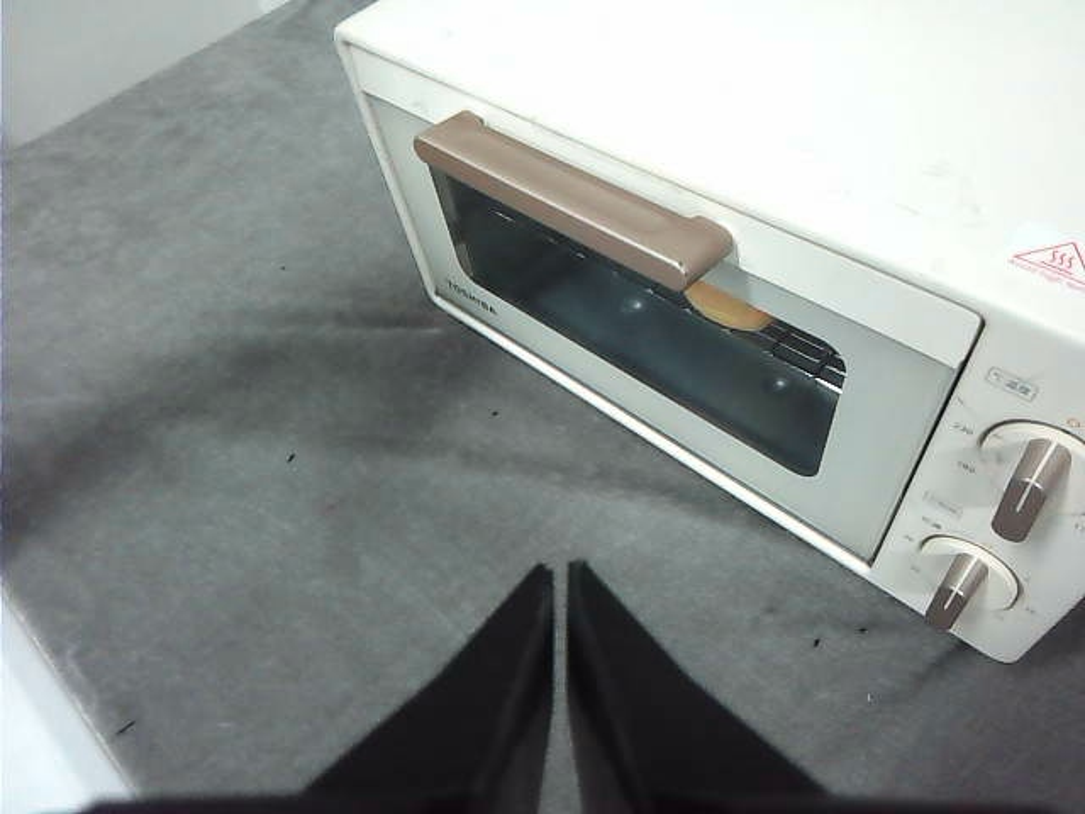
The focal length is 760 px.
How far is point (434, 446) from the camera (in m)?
0.454
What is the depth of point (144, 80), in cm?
77.1
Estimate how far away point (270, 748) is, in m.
0.360
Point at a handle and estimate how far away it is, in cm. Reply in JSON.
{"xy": [668, 246], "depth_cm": 24.9}
